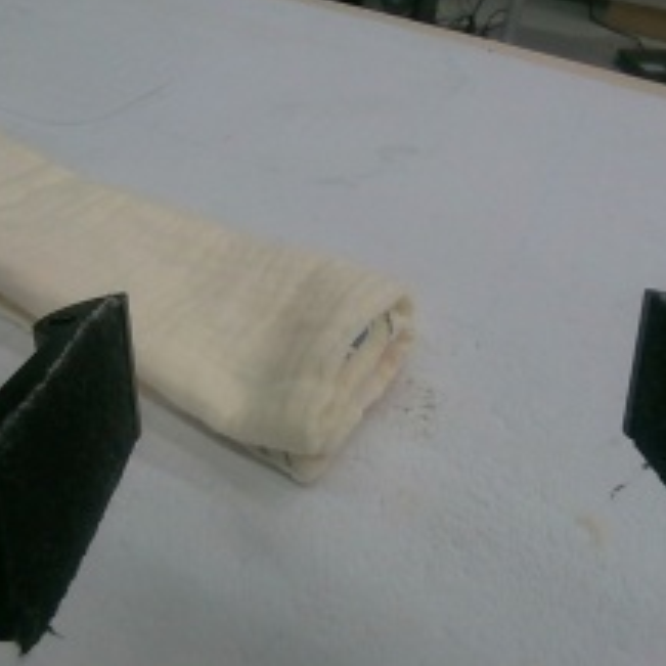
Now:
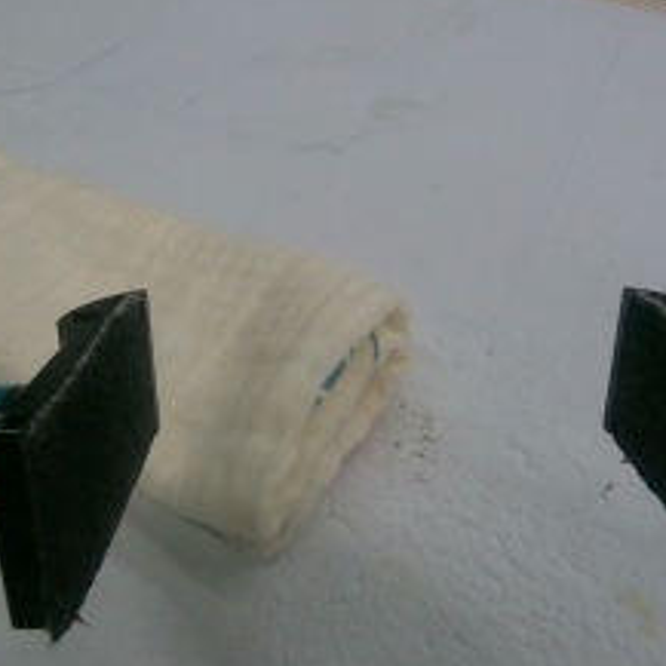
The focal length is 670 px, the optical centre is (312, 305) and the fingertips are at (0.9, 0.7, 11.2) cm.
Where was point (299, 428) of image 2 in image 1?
[335, 373]
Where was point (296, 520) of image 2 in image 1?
[330, 449]
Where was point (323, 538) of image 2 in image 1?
[350, 473]
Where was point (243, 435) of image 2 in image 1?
[291, 380]
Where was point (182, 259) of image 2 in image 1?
[232, 258]
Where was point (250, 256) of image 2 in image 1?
[287, 257]
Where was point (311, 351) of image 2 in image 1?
[342, 321]
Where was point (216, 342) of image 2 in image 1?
[262, 318]
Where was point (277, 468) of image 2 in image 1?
[320, 401]
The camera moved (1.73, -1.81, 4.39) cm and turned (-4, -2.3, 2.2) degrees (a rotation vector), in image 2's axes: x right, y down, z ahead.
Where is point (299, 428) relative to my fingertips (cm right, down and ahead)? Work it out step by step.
Match in image 1: (335, 373)
Lens distortion: small
With the camera's turn undone = (335, 373) rotated by (4, 2.3, -2.2) degrees = (364, 325)
Shift in y = 325 − 428 = -103 px
Pixels from centre = 325 − 305 = 20 px
Depth = (focal length × move down − pixels from centre × move ahead) / shift = (670 × (-1.81) − 20 × 4.39) / (-103) = (-1212.7 − 87.8) / (-103) = -1300.5 / (-103) = 12.6 cm
Right of the camera = (x − centre x) × depth / focal length = (299 − 312) × 12.6 / 670 = -0.2 cm
Down from the camera = (y − centre y) × depth / focal length = (428 − 305) × 12.6 / 670 = 2.3 cm
Offset = (right, down, depth) − fingertips = (-0.2, 2.3, 12.6) − (0.9, 0.7, 11.2) = (-1.1, 1.6, 1.4) cm
Between the fingers? no
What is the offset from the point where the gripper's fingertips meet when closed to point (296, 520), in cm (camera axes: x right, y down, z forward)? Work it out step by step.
Match in image 1: (330, 449)
Lens distortion: small
With the camera's turn undone = (330, 449) rotated by (4, 2.3, -2.2) degrees = (361, 400)
Shift in y = 400 − 520 = -120 px
Pixels from centre = 400 − 305 = 95 px
Depth = (focal length × move down − pixels from centre × move ahead) / shift = (670 × (-1.81) − 95 × 4.39) / (-120) = (-1212.7 − 417.05) / (-120) = -1629.75 / (-120) = 13.6 cm
Right of the camera = (x − centre x) × depth / focal length = (296 − 312) × 13.6 / 670 = -0.3 cm
Down from the camera = (y − centre y) × depth / focal length = (520 − 305) × 13.6 / 670 = 4.4 cm
Offset = (right, down, depth) − fingertips = (-0.3, 4.4, 13.6) − (0.9, 0.7, 11.2) = (-1.2, 3.7, 2.4) cm
Between the fingers? no
